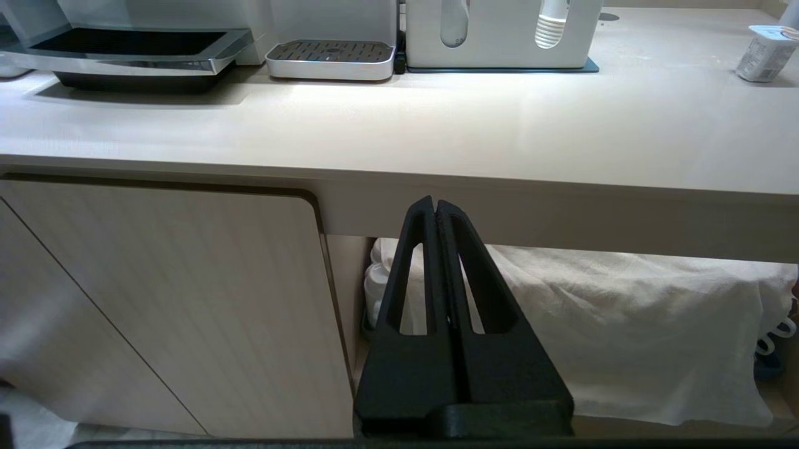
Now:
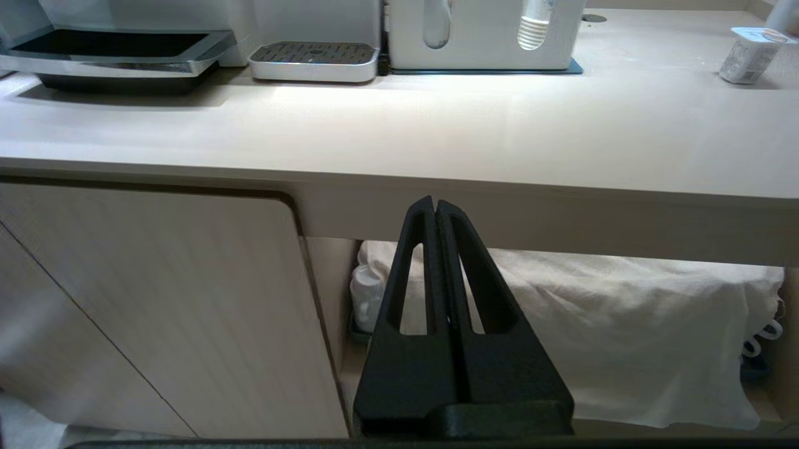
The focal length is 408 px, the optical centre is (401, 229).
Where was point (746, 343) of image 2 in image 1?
[760, 341]
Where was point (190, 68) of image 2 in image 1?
[210, 67]
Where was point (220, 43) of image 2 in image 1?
[238, 42]
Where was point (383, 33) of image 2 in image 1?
[399, 32]
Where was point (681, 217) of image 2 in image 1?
[705, 214]
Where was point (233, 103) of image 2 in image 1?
[251, 101]
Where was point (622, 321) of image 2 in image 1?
[635, 319]
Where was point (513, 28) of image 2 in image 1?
[530, 27]
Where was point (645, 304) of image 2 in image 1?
[658, 301]
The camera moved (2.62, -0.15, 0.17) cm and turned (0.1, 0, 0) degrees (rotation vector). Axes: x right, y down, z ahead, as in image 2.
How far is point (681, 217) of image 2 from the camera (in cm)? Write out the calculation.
Same point in image 1: (705, 214)
Lens distortion: small
With the camera's turn undone = (705, 214) rotated by (-0.1, 0, 0) degrees = (705, 215)
Disparity in x = 705 - 681 = 24 px
Pixels from centre = 705 - 401 = 304 px
Depth = (focal length × move right - pixels from centre × move ahead) / disparity = (408 × 2.62 - 304 × 0.17) / 24 = (1068.96 - 51.68) / 24 = 1017.28 / 24 = 42.4 cm
